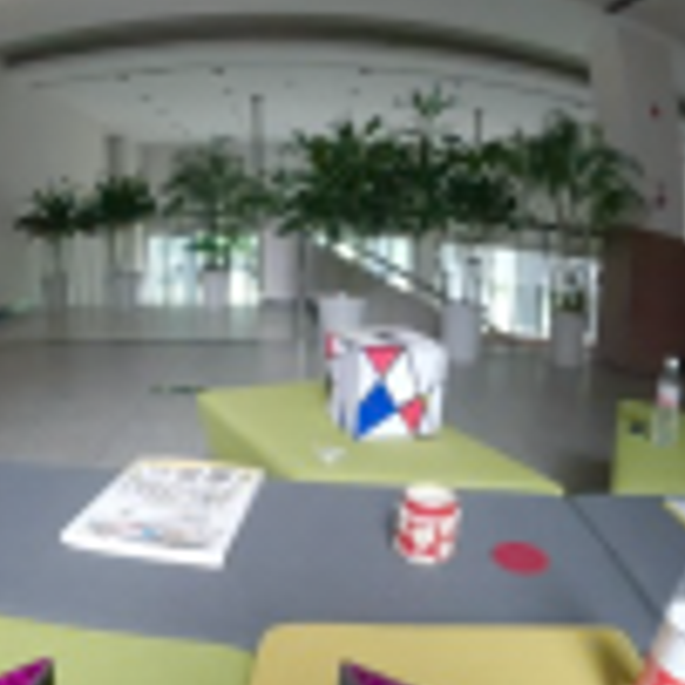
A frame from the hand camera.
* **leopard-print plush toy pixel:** Leopard-print plush toy not found.
* **more distant: the tabletop @ column 50, row 607 or the point at column 552, row 417:** point at column 552, row 417
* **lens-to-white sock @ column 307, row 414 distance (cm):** No white sock in view.
* **small red-and-white cup pixel:** column 430, row 525
* **the point at column 240, row 613 camera range (cm):** 64.9
